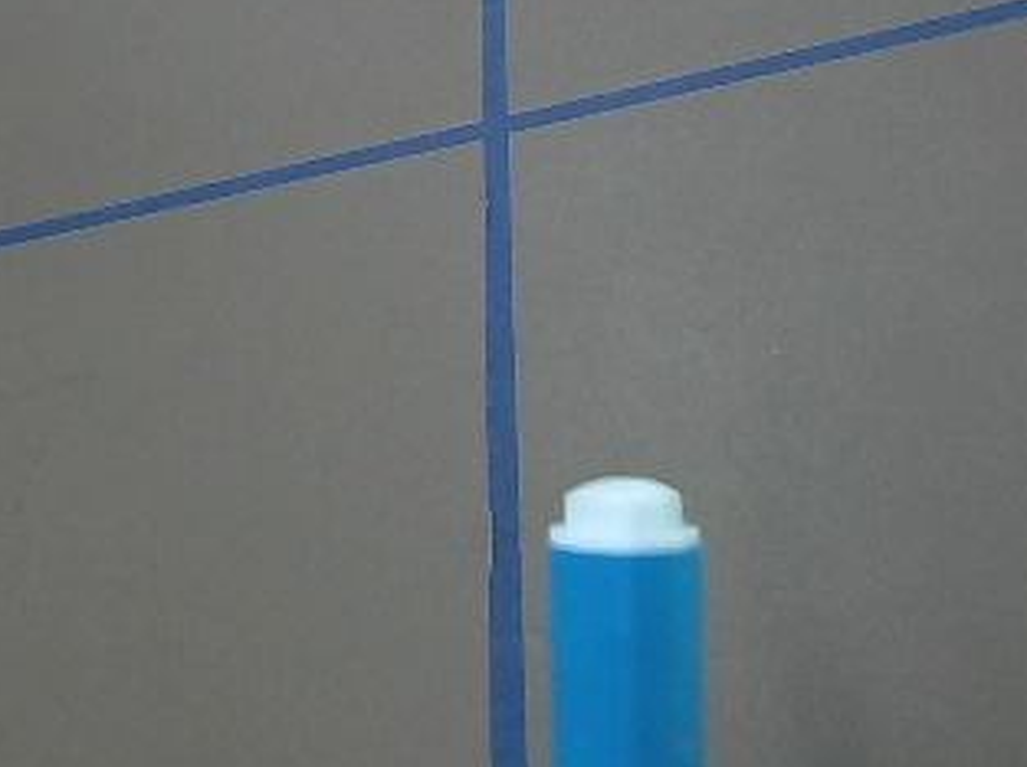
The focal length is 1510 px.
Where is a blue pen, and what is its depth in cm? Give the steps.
Pixel: (628, 752)
Endpoints: (554, 743), (705, 741)
Size in pixels = sqrt((705 - 554)^2 + (743 - 741)^2) = 151 px
Actual size: about 2.1 cm
Distance = focal length * actual size / size in pixels = 1510 * 2.1 / 151 = 21.0 cm
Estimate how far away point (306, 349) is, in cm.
54.1
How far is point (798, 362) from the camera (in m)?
0.483
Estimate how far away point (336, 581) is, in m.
0.463
